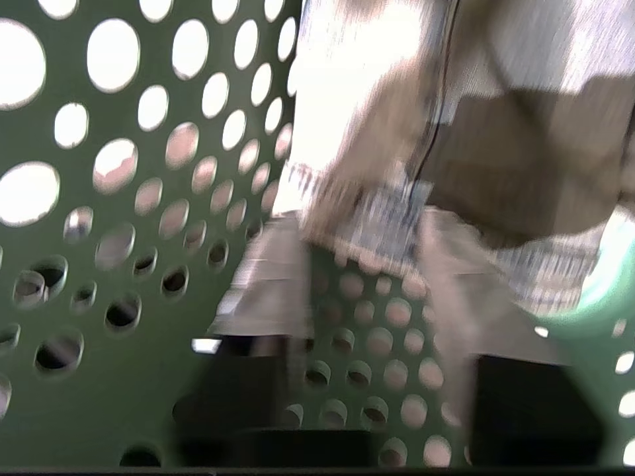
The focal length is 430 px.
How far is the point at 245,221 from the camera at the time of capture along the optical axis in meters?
0.227

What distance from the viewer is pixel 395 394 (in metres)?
0.219

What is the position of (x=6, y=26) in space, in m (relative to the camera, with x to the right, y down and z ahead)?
(-0.074, -0.050, 0.101)

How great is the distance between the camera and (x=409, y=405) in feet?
0.713

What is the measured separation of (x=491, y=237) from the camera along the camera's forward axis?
17.5cm

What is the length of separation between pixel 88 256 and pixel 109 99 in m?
0.060

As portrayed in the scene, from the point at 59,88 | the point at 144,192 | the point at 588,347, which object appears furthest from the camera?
the point at 588,347

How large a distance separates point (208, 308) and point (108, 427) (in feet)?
0.226

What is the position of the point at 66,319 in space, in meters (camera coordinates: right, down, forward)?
(-0.095, 0.031, 0.162)

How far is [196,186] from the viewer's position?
187mm

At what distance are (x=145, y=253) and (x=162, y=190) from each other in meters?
0.029

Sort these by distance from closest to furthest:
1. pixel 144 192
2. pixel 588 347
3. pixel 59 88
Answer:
1. pixel 59 88
2. pixel 144 192
3. pixel 588 347

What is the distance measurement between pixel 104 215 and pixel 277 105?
0.305 feet

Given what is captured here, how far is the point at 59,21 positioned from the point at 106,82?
21 mm

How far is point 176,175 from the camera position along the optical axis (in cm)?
17.4

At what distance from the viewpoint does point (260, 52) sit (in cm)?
17.6

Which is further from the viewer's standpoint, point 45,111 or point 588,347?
point 588,347

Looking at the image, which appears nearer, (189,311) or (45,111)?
(45,111)

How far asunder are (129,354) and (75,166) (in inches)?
3.57

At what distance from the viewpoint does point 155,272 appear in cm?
19.2

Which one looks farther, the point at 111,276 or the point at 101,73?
the point at 111,276

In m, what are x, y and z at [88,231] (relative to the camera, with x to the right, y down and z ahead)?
(-0.082, -0.003, 0.153)

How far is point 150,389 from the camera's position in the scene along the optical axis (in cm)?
19.5
